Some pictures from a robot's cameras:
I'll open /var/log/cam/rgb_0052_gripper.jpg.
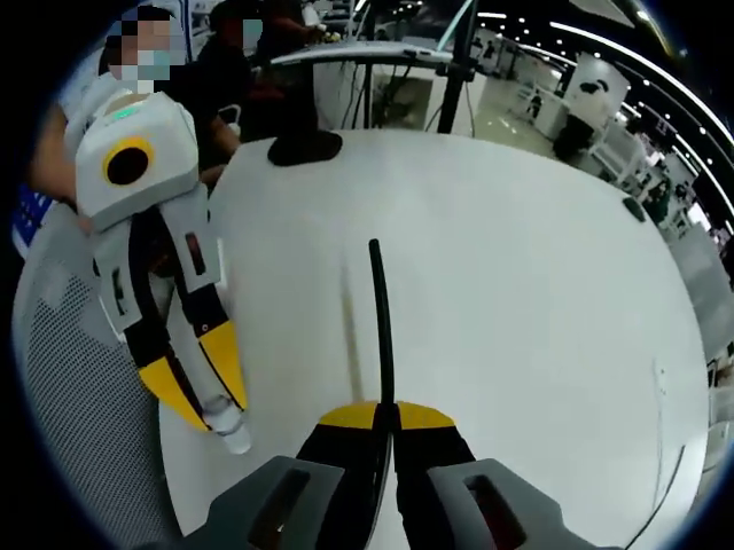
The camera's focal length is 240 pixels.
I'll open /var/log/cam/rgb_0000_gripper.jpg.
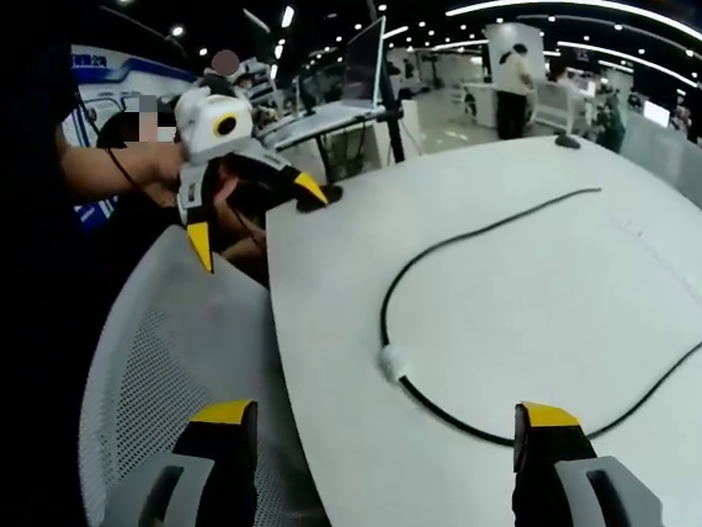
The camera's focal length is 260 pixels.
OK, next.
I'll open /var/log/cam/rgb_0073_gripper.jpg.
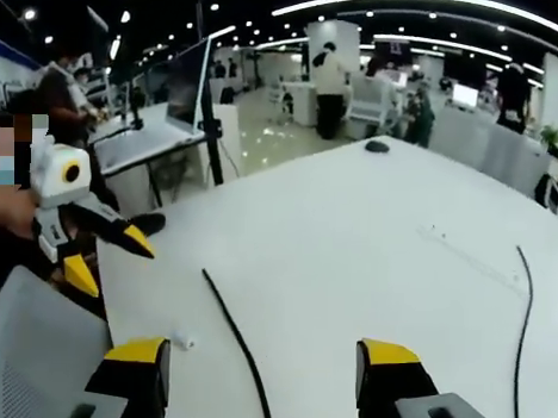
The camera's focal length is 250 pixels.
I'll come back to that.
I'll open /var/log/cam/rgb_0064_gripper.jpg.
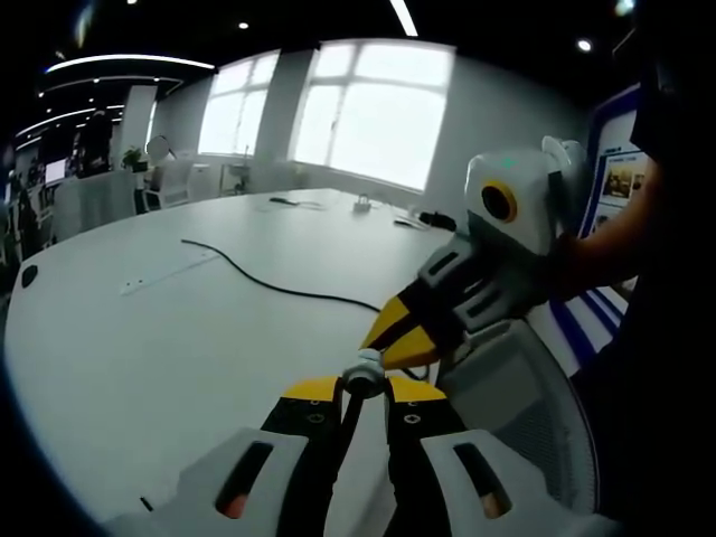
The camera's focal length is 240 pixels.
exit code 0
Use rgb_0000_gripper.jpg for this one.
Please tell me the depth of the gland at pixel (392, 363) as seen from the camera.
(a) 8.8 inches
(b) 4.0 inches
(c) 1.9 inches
(a) 8.8 inches
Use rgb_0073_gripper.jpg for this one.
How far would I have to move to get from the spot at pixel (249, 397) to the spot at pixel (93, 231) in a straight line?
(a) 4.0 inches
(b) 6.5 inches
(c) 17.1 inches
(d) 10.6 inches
(d) 10.6 inches
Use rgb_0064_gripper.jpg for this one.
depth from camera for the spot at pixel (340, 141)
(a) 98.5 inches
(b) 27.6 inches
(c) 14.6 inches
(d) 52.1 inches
(a) 98.5 inches
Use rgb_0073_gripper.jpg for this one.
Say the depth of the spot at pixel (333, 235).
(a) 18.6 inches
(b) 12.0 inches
(a) 18.6 inches
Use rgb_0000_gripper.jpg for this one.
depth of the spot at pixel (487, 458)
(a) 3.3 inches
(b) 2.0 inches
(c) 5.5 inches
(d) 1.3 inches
(c) 5.5 inches
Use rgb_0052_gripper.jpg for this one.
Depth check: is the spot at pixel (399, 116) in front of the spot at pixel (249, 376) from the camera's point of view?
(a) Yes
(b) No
(b) No
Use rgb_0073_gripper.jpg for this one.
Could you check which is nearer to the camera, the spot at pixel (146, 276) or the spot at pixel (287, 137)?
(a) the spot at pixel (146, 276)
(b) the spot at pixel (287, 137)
(a) the spot at pixel (146, 276)
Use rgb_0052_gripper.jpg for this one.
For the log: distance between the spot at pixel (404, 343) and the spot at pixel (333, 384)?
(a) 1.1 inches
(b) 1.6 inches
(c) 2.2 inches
(c) 2.2 inches
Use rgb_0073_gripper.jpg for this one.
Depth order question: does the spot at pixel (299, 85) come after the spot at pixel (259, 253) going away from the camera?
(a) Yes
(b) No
(a) Yes
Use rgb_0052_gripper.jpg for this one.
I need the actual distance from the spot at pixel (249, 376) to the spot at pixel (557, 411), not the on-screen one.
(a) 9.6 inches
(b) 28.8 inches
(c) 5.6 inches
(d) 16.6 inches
(a) 9.6 inches
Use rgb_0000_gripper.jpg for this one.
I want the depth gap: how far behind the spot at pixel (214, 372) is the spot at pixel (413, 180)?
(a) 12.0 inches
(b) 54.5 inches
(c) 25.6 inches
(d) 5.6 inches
(a) 12.0 inches
